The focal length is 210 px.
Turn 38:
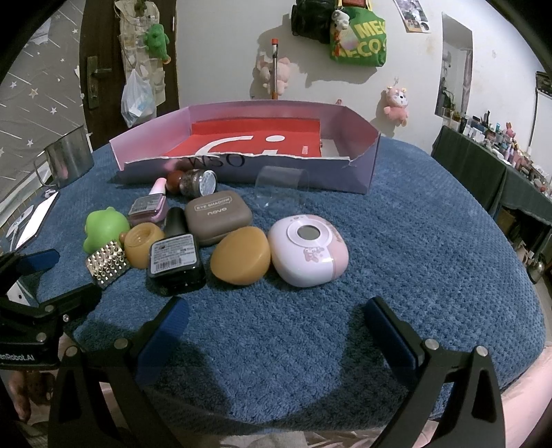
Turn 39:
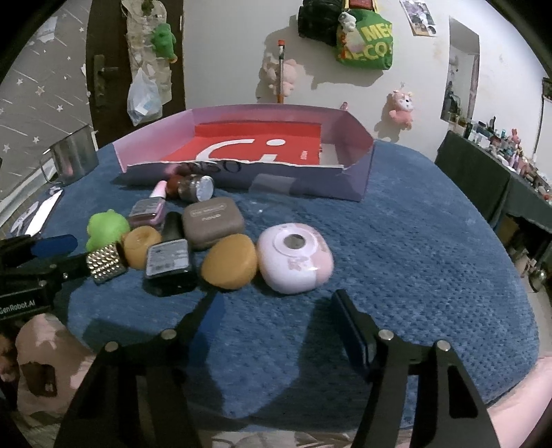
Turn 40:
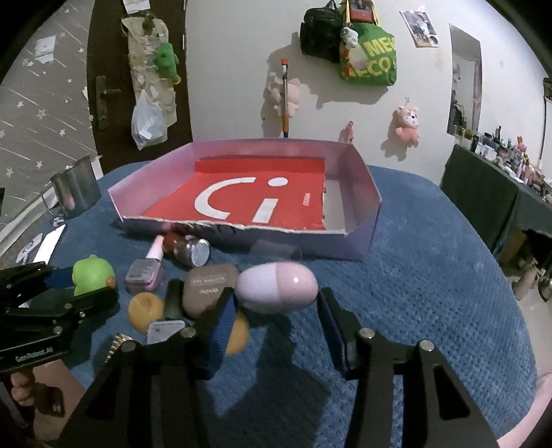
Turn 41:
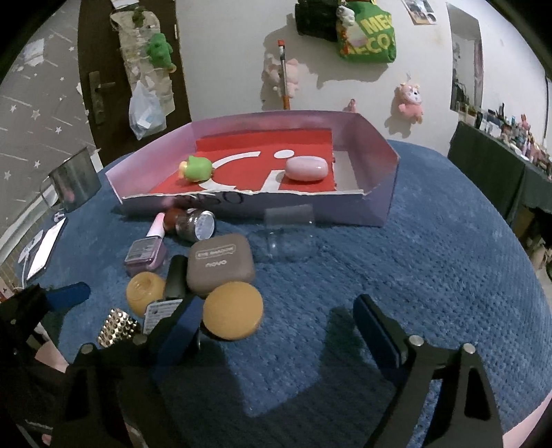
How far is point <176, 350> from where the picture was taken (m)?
That's 0.076 m.

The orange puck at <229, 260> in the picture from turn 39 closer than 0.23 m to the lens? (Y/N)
Y

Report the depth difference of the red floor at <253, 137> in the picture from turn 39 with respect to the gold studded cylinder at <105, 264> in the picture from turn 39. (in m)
I'd say 0.242 m.

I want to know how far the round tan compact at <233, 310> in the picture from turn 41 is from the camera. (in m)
Estimated at 0.110 m.

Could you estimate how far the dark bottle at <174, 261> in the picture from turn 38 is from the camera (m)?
0.112 m or so.

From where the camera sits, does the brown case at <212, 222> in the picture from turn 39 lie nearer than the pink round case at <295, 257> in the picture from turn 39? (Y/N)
N

